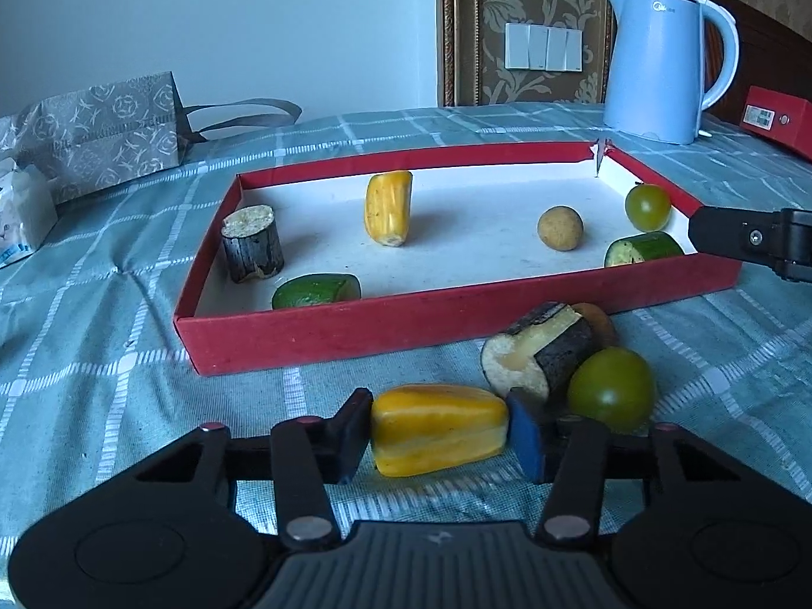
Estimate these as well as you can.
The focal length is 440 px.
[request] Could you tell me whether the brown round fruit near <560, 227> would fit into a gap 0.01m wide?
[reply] No
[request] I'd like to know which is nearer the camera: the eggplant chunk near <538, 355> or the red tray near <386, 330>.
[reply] The eggplant chunk
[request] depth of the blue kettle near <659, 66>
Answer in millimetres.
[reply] Approx. 503mm
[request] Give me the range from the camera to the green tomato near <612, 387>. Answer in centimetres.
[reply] Approx. 14.3cm
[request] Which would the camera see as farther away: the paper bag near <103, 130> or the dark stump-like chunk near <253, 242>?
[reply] The paper bag
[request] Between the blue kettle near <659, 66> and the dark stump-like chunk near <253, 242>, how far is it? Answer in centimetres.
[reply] Approx. 57.5cm
